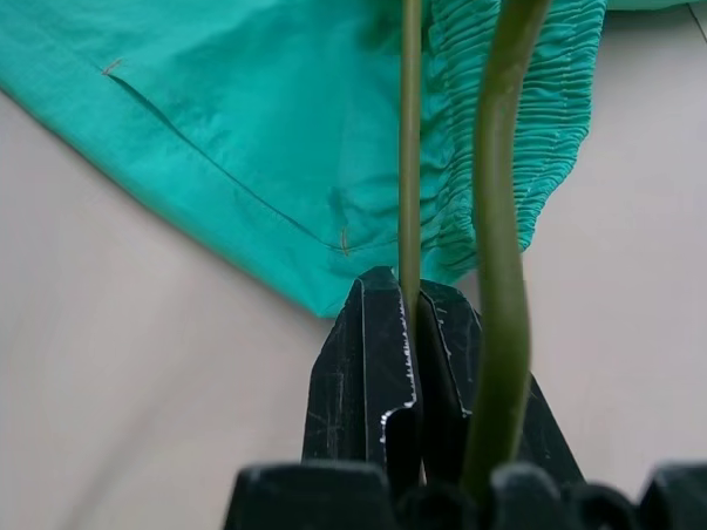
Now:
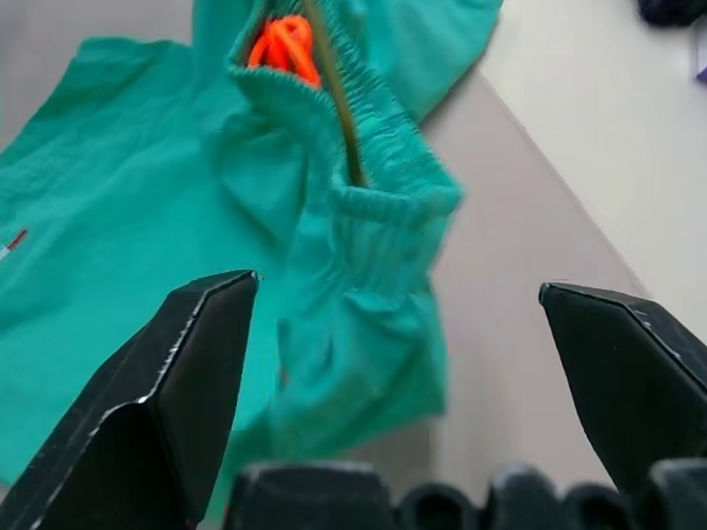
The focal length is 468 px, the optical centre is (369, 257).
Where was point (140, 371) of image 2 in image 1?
on the gripper
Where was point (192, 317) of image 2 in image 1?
on the gripper
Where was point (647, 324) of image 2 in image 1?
on the gripper
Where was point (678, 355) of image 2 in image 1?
on the gripper
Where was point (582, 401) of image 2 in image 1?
on the gripper
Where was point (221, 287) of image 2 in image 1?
on the gripper
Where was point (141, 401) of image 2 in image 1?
on the gripper
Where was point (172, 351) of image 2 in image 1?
on the gripper
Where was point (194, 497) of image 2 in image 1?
on the gripper
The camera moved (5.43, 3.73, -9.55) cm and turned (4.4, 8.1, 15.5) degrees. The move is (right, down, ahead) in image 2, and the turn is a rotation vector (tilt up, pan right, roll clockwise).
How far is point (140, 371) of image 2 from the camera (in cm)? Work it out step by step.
In image 1: it moves with the camera, so can't triangulate
Depth ≈ 6.0 cm
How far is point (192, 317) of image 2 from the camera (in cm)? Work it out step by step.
In image 1: it moves with the camera, so can't triangulate
Depth ≈ 6.9 cm
